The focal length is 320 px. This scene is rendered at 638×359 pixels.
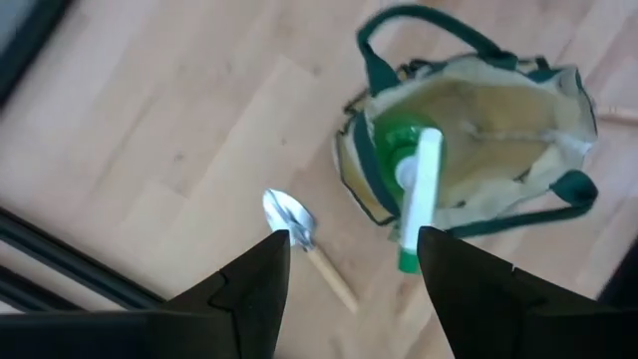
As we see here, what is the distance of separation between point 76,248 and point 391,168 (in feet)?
1.15

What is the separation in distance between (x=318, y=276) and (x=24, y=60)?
0.39 metres

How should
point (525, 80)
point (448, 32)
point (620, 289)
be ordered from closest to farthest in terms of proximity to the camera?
point (525, 80), point (448, 32), point (620, 289)

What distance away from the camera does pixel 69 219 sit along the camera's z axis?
350 mm

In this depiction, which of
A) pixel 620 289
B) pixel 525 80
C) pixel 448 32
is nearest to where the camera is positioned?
pixel 525 80

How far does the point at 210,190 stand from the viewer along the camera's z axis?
0.37m

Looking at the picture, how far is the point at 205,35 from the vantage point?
0.36 meters

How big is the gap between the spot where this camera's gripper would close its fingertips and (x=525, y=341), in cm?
6.0

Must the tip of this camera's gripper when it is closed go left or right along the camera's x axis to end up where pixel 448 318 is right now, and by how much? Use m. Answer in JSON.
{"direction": "right", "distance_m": 0.024}

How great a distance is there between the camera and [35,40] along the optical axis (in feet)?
1.08

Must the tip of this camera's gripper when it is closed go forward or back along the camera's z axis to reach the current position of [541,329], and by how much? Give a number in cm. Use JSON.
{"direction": "back", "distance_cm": 5.6}

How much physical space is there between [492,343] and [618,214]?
509 millimetres

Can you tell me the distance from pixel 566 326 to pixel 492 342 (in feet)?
0.07

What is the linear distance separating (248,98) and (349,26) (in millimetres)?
144

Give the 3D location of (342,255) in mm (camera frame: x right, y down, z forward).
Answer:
(25, 88, 388)

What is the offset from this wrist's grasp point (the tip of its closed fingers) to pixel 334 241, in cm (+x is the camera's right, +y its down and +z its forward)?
(0.5, 5.2, 27.6)

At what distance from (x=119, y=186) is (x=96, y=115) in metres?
0.08

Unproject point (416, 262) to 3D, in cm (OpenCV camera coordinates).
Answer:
(6.0, 5.1, 20.5)

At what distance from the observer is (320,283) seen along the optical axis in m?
0.39

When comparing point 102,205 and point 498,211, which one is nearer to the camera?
point 498,211

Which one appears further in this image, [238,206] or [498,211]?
[238,206]

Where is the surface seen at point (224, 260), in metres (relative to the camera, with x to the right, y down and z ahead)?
(-0.112, 0.090, 0.373)

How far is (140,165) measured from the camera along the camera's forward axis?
35.6cm

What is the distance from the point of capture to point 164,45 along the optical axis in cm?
35.1

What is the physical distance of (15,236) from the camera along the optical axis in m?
0.33

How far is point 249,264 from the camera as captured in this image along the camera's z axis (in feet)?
0.26

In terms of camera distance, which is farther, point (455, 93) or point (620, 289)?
point (620, 289)
